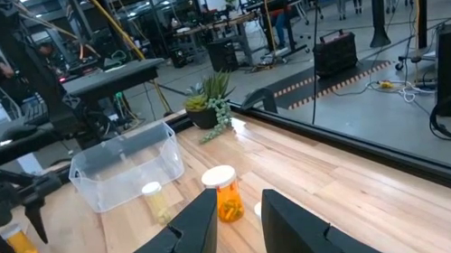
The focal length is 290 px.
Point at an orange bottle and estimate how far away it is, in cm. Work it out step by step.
Position in the image: (220, 178)
Opposite edges: (214, 167), (238, 218)
Apparent size = √((238 - 214)² + (218 - 167)²) = 56 px
Physical size ≈ 7.8 cm
Distance from the camera = focal length × physical size / apparent size = 290 × 7.8 / 56 = 40.4 cm
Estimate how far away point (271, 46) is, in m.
4.37
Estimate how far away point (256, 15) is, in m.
4.12
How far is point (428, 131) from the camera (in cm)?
195.3
